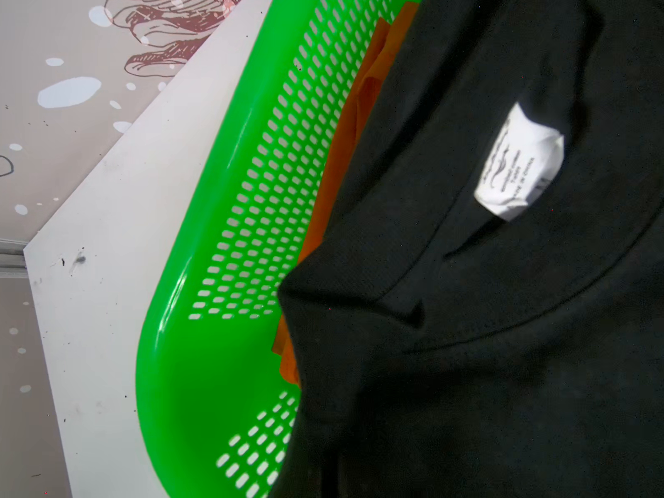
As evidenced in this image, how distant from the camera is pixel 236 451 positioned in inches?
6.39

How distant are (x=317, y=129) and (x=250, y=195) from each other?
0.206 ft

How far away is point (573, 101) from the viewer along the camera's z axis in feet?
0.31

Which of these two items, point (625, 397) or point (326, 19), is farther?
point (326, 19)

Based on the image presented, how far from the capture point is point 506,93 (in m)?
0.09

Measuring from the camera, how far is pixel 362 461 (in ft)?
0.22

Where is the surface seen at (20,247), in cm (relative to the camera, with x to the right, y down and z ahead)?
(-47.2, -0.2, 41.7)

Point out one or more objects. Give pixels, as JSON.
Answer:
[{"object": "orange t-shirt", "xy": [349, 130]}]

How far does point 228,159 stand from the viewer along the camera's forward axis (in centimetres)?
13.7

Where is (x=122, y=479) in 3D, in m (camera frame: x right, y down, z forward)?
(-0.210, 0.217, 0.281)

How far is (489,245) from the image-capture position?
0.301ft

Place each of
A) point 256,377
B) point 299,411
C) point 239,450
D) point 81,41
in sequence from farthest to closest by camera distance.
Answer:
point 81,41 > point 256,377 > point 239,450 > point 299,411

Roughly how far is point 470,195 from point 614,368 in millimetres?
67

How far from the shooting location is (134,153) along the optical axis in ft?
1.09

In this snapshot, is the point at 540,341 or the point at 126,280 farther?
the point at 126,280

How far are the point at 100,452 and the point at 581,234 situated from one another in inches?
17.23

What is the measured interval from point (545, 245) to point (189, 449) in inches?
7.33

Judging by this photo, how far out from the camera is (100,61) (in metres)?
0.30
